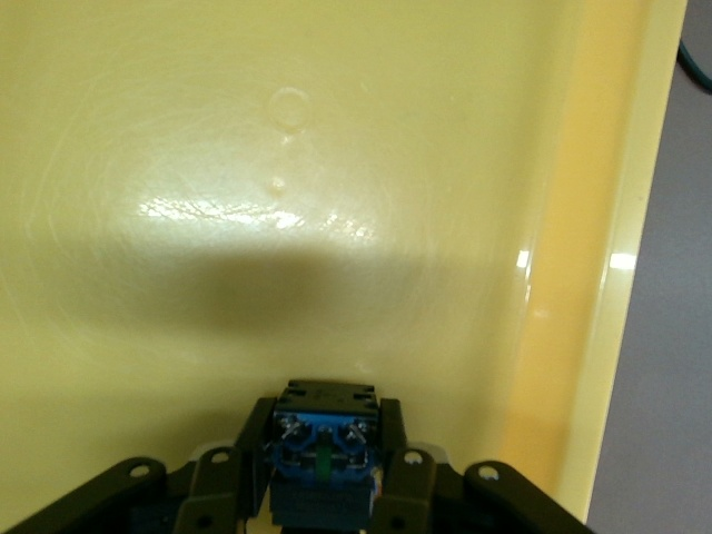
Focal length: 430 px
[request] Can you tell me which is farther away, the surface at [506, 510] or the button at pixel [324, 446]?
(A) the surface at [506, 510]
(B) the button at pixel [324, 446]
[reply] (B)
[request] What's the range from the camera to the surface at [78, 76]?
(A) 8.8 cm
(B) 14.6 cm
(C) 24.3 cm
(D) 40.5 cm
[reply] (B)
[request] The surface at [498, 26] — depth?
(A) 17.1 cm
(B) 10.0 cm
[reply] (A)
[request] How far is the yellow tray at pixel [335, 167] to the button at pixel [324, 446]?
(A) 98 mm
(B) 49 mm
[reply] (A)
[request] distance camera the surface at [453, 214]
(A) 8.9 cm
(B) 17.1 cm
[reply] (B)
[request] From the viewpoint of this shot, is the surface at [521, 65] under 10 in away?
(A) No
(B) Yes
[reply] (B)
